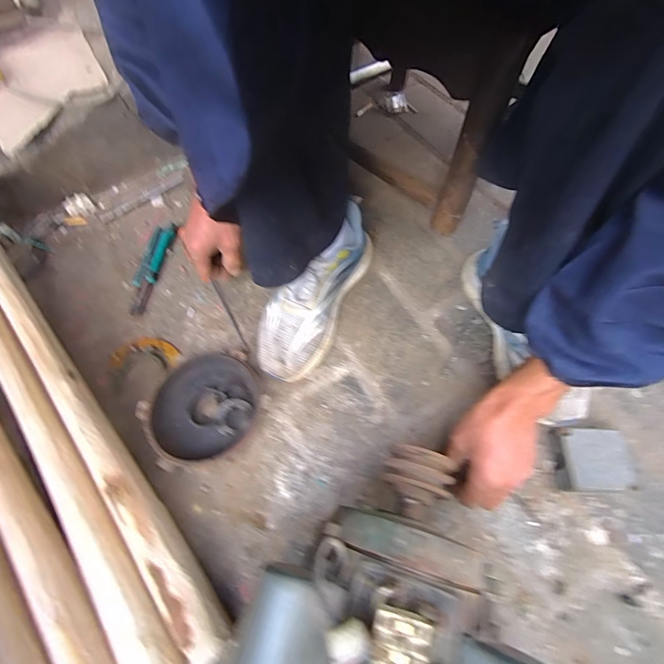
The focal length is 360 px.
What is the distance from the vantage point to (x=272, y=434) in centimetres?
48.2

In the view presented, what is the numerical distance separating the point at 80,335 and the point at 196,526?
0.355 m

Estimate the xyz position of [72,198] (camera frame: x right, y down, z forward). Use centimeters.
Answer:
(-49.8, -25.7, 68.7)

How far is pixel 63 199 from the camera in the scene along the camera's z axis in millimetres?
685

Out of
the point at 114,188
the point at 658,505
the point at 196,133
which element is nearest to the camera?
the point at 196,133

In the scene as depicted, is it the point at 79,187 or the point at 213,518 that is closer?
the point at 213,518

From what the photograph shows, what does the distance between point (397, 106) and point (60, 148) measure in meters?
0.662

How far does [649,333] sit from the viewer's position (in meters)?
0.281

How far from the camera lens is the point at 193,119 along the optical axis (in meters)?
0.240

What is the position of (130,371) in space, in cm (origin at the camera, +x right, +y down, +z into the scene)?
(-29.6, 5.8, 52.7)

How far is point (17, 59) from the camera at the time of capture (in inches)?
24.82

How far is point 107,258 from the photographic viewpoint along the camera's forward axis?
64.1 centimetres

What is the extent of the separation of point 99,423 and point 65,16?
0.829m

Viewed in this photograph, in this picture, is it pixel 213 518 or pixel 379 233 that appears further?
pixel 379 233

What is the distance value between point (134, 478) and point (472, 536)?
15.72 inches

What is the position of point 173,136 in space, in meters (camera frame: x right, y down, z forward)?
(-0.180, -0.222, 0.406)

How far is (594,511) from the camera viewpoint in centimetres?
42.9

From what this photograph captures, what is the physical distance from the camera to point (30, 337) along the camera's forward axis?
0.455 m

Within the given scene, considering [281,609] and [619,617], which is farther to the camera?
[619,617]

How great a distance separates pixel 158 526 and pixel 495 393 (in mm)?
394

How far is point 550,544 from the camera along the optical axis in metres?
0.415

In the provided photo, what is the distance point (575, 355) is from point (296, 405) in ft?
1.094

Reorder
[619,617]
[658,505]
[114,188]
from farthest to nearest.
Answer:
[114,188] → [658,505] → [619,617]
